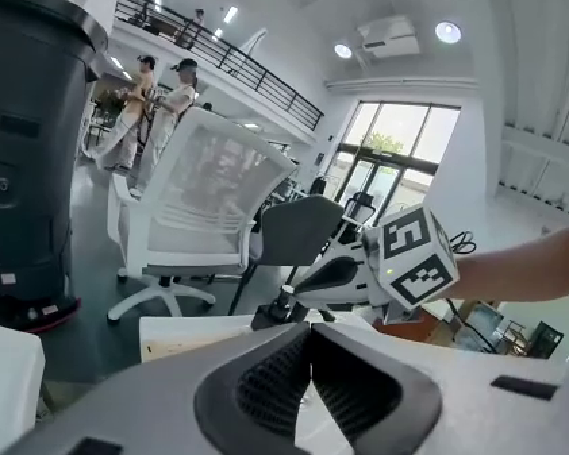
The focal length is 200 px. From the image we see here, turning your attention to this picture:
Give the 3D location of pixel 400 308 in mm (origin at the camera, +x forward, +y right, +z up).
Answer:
(192, 124, -89)

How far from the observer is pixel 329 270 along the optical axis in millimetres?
268

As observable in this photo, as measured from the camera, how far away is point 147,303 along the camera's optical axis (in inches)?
34.49

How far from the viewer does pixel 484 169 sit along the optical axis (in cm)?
273.6

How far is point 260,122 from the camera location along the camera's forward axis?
5862 millimetres

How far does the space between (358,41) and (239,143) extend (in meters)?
6.114

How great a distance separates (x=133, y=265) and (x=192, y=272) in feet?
0.661

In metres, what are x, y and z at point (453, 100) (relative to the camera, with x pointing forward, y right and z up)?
(3.346, 3.863, 3.002)

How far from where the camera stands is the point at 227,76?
4.455 m

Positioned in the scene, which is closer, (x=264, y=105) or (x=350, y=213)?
(x=350, y=213)

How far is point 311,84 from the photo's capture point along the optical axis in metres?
5.683

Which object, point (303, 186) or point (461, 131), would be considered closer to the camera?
point (461, 131)

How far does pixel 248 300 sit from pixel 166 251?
827mm

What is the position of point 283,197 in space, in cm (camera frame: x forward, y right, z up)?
(390.2, -2.9, 57.3)

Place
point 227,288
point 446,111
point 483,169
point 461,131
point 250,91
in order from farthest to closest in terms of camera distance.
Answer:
point 250,91
point 446,111
point 461,131
point 483,169
point 227,288

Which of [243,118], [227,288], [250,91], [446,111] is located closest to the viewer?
[227,288]

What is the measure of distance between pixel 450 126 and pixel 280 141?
5111 mm

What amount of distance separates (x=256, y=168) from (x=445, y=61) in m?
5.723

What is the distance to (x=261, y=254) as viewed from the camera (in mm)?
912

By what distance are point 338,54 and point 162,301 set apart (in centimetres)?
665.5

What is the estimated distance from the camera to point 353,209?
275.6cm

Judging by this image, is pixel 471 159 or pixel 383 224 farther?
pixel 471 159

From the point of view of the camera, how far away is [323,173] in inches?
242.78
